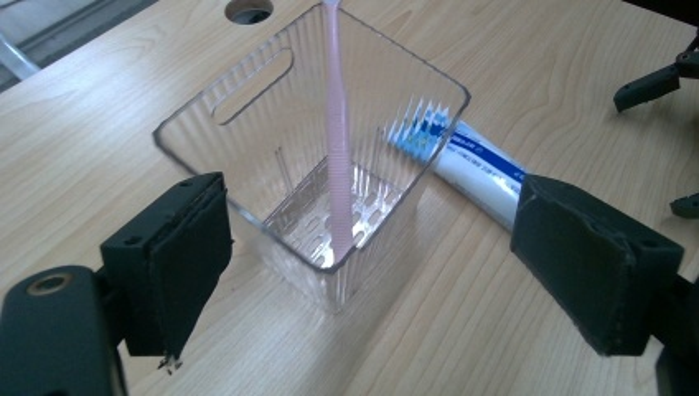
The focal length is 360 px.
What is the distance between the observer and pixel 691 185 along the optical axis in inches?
10.38

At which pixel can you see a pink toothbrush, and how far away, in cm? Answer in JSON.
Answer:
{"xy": [338, 149], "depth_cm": 18.4}

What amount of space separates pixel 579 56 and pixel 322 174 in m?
0.271

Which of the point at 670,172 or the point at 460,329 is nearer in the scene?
the point at 460,329

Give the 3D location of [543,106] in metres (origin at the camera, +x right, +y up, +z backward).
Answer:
(0.165, 0.077, -0.300)

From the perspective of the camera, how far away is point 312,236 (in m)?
0.240

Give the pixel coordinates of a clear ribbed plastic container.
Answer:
[281,131]

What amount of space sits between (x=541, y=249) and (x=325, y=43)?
154mm

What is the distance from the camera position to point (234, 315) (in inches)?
8.53

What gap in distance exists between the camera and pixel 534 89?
0.309 metres

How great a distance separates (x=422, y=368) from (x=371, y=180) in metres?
0.126

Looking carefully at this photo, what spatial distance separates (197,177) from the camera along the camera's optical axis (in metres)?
0.095

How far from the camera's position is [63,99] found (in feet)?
0.980

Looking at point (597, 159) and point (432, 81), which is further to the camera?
point (597, 159)

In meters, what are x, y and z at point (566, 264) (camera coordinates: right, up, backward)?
(0.050, -0.015, -0.081)

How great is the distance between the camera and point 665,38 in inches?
13.58

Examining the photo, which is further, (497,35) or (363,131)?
(497,35)

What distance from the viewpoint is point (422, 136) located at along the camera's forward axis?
202 mm

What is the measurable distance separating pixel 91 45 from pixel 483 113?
361 mm
